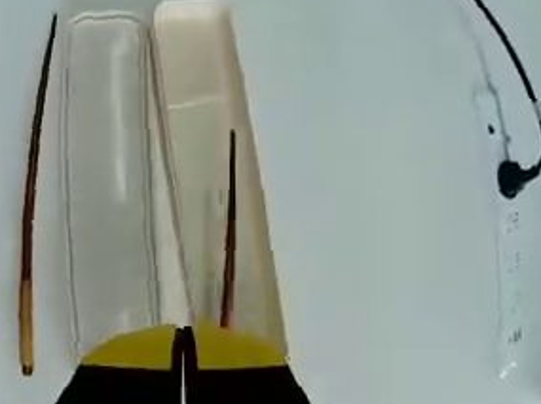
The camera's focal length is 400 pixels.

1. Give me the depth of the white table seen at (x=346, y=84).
295mm.
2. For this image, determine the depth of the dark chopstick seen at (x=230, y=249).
248mm.
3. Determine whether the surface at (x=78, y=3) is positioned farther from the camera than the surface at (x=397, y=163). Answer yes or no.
No.
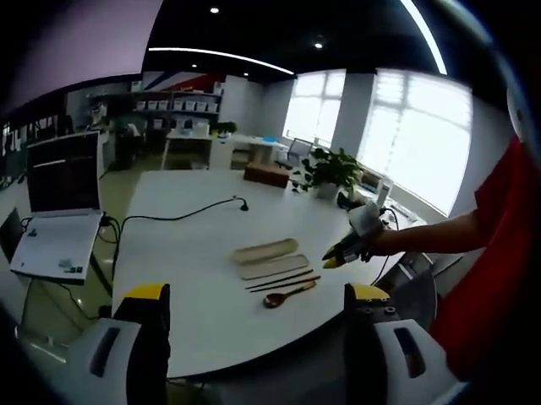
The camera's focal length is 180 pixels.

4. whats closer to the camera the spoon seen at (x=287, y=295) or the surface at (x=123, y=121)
The spoon seen at (x=287, y=295).
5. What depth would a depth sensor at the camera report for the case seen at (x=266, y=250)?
587mm.
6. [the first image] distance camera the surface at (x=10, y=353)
198mm.
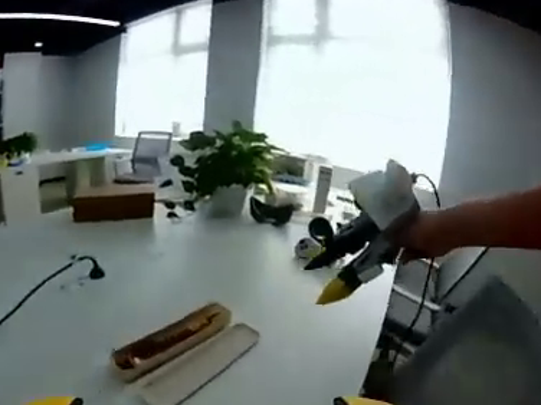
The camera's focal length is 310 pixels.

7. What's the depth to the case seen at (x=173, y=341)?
427mm.
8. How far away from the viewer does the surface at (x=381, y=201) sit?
348mm.
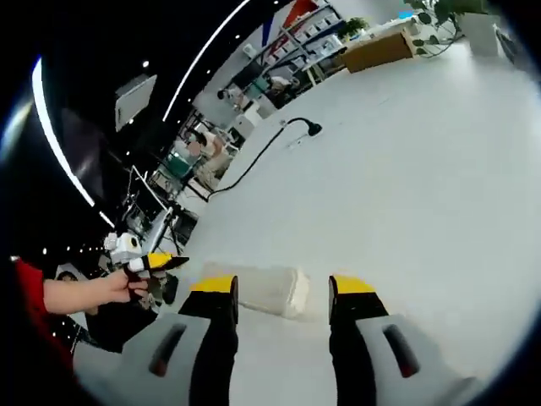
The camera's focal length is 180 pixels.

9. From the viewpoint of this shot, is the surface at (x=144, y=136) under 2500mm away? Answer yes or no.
Yes.
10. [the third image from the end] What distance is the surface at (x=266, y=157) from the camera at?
3702mm.
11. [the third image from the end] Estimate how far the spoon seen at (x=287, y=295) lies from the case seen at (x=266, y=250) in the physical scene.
183mm.
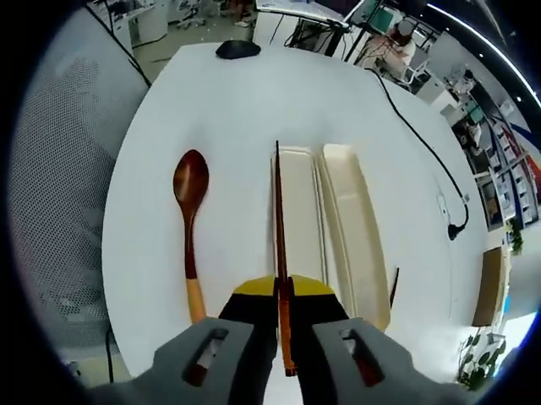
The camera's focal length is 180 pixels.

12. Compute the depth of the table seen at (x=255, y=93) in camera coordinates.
253mm.
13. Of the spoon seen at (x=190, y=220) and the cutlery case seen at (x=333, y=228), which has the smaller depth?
The spoon.
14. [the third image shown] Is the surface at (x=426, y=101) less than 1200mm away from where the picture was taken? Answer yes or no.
No.
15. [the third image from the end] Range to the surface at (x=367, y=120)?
2457mm.
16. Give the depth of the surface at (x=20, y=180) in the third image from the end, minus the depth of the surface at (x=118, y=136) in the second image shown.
-841mm.
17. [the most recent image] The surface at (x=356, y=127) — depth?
278mm.
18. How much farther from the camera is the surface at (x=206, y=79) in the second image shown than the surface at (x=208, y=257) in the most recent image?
4368mm.
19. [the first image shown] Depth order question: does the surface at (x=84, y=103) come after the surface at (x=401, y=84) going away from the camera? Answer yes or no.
No.
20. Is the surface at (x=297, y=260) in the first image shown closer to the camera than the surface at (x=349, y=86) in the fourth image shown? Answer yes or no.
Yes.
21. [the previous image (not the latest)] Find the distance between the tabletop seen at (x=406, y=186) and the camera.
177mm.
